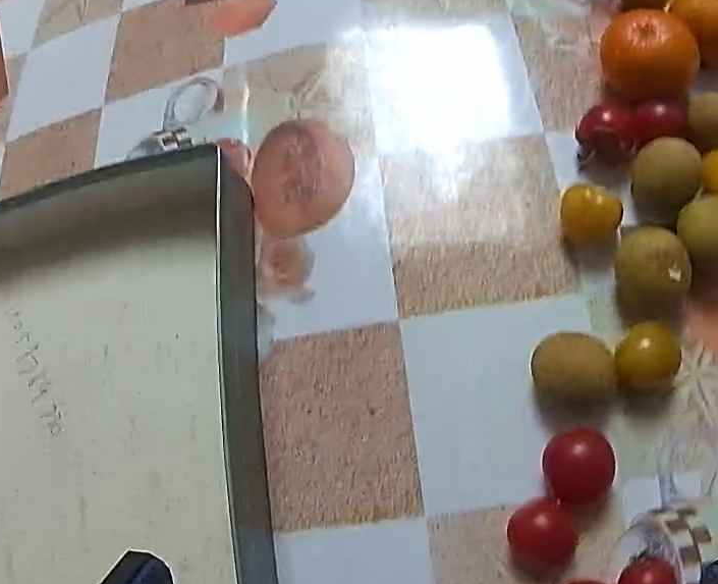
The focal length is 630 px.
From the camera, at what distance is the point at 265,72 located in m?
0.264

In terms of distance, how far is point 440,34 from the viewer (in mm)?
254

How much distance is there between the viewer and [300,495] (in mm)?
200

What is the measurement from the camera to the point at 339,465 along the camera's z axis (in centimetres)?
20.1

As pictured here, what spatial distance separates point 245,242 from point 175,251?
0.032 metres

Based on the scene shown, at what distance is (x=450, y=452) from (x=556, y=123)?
0.130m

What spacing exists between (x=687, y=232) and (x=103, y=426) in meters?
0.217

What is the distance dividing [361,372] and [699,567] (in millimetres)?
131

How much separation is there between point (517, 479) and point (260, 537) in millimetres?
84

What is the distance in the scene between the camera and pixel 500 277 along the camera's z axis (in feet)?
0.696

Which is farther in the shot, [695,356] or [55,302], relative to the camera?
[55,302]

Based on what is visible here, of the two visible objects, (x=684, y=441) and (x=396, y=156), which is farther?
(x=396, y=156)

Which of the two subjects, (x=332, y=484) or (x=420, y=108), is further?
(x=420, y=108)

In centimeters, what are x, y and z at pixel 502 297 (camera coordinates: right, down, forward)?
(4.8, 0.1, 21.0)

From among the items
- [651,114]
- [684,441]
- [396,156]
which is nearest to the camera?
[684,441]

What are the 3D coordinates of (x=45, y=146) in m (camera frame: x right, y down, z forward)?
(-0.156, -0.076, 0.280)

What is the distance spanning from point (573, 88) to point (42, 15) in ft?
0.996

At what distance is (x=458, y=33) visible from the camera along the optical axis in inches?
9.94

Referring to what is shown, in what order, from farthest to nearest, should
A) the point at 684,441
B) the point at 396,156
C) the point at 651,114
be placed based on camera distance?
the point at 396,156 > the point at 651,114 > the point at 684,441

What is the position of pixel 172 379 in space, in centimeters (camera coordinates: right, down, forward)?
(-6.8, 3.0, 21.8)

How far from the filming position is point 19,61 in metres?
0.310

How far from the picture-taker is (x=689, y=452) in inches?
7.07

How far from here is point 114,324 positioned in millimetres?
230
